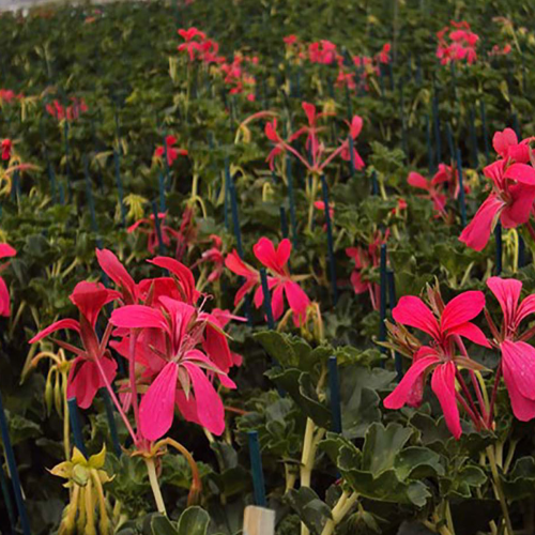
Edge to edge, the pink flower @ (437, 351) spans 1.6 inches.
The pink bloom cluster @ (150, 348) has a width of 2.8 inches.
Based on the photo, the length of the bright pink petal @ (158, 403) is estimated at 1.1 inches.
